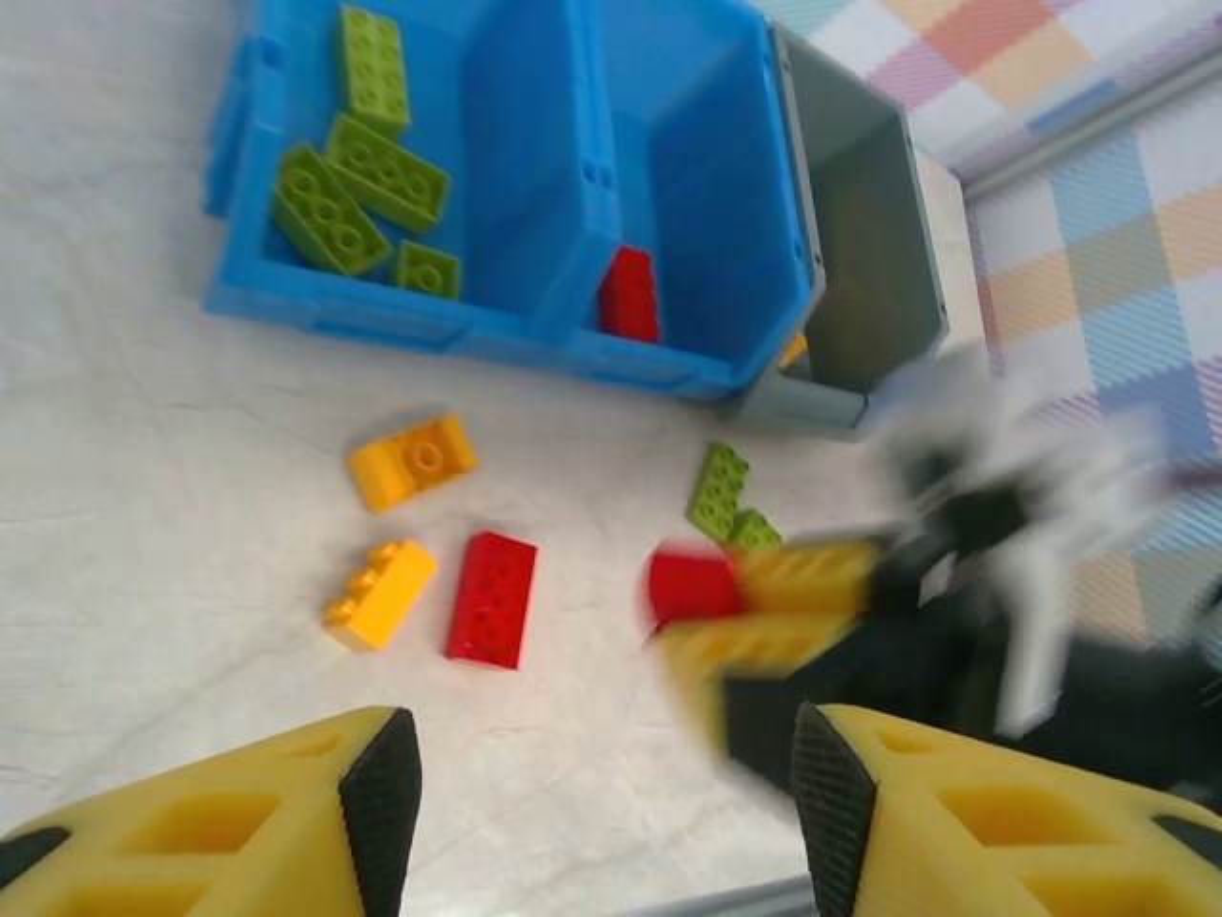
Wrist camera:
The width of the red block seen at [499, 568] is 1.4 in.
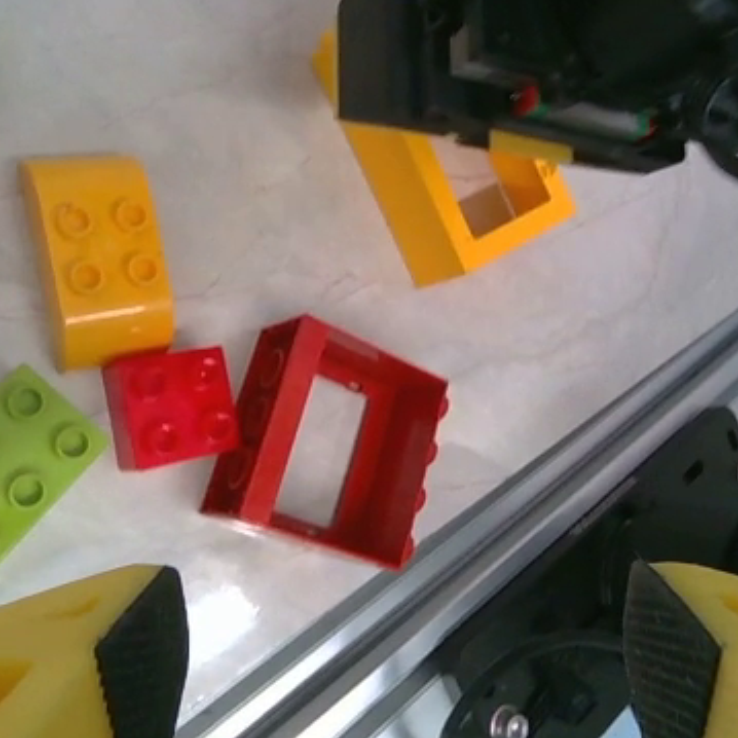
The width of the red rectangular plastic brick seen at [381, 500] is 2.6 in.
